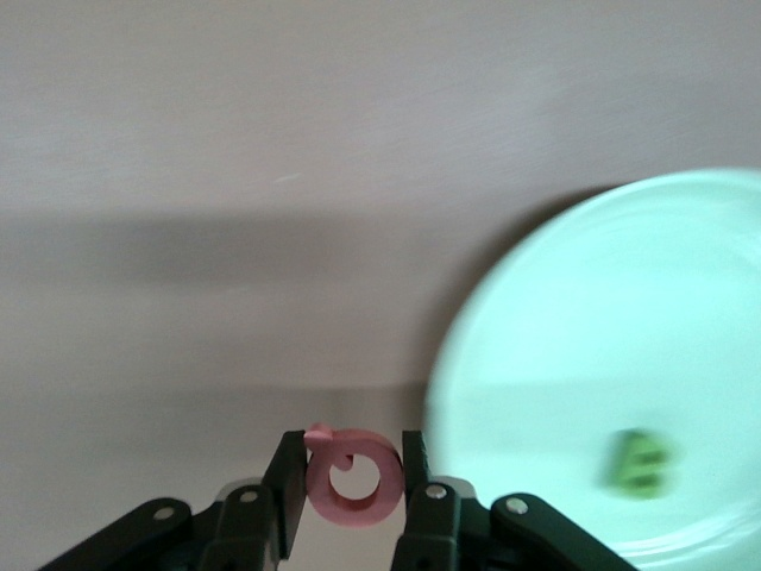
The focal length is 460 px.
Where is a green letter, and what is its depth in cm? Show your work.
Pixel: (640, 463)
Opposite edges: (628, 495), (649, 432)
Size in pixels = √((649 - 628)² + (495 - 432)²) = 66 px
Actual size ≈ 3.1 cm
Depth = focal length × actual size / size in pixels = 460 × 3.1 / 66 = 21.6 cm
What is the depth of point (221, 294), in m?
0.20
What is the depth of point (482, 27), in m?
0.18
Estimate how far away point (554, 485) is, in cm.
21.3
